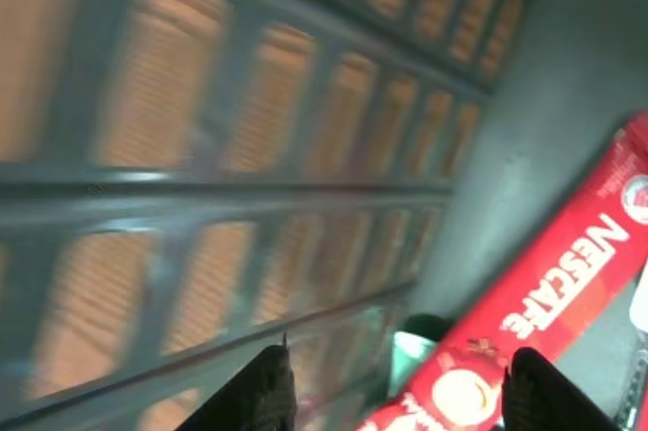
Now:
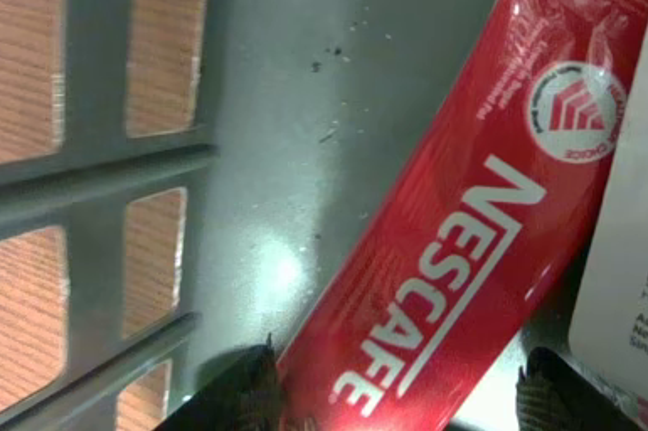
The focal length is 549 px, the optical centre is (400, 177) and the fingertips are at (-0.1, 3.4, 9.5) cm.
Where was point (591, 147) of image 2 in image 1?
out of view
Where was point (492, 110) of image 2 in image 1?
[605, 192]
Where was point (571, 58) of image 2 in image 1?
[645, 173]
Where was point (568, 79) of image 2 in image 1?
[642, 183]
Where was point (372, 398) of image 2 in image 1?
[527, 329]
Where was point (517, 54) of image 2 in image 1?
[619, 168]
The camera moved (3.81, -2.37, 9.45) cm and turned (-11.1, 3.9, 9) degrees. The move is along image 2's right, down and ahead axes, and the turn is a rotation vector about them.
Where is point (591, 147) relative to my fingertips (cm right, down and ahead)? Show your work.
Same point in image 1: out of view, so can't triangulate
Estimated depth ≈ 7.7 cm
Right of the camera = (x - centre x) · depth / focal length = (591 - 400) · 7.7 / 549 = 2.7 cm
Down from the camera = (y - centre y) · depth / focal length = (147 - 177) · 7.7 / 549 = -0.4 cm
From the fingertips = (right, down, depth) - fingertips = (2.7, -0.4, 7.7) - (-0.1, 3.4, 9.5) = (2.8, -3.8, -1.8) cm
Between the fingers? no
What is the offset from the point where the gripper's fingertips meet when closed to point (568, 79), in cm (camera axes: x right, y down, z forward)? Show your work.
Same point in image 1: (642, 183)
Lens distortion: too large to triangulate
Estimated depth ≈ 7.6 cm
Right of the camera = (x - centre x) · depth / focal length = (568 - 400) · 7.6 / 549 = 2.3 cm
Down from the camera = (y - centre y) · depth / focal length = (79 - 177) · 7.6 / 549 = -1.4 cm
From the fingertips = (right, down, depth) - fingertips = (2.3, -1.4, 7.6) - (-0.1, 3.4, 9.5) = (2.4, -4.8, -1.9) cm
Between the fingers? no
